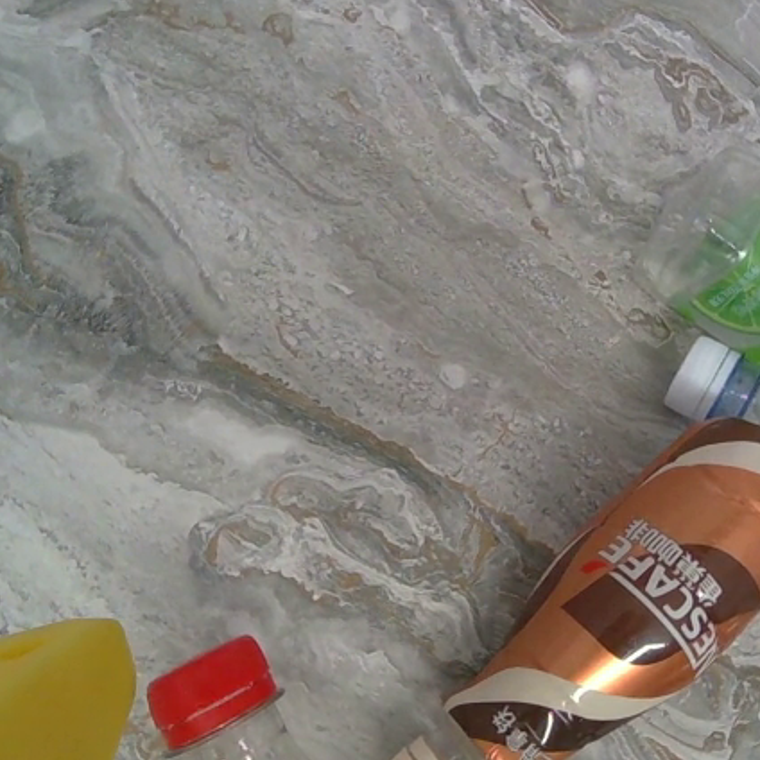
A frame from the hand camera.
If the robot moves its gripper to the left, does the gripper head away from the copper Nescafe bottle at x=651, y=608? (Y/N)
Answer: Y.
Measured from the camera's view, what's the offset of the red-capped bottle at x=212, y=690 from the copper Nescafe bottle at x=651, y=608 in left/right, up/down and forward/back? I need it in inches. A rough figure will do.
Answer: Left 5 inches, then down 0 inches, then back 1 inch.
